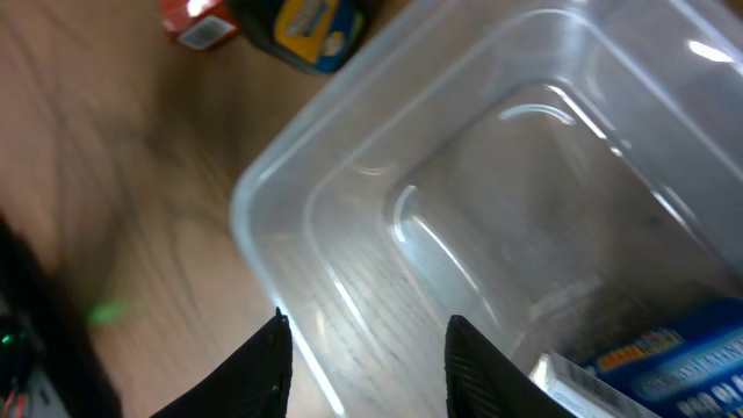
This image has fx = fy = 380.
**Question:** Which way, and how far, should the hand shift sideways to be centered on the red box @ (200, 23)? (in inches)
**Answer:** left 4.1 inches

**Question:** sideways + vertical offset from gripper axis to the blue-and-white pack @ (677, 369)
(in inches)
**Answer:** right 4.4 inches, down 1.5 inches

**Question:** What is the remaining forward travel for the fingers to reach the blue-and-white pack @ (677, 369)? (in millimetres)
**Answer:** 26 millimetres

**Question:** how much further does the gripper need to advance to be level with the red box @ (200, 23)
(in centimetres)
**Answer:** 18.5 centimetres

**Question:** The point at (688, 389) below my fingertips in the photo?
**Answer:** yes

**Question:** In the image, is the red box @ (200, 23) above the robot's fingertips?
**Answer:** yes

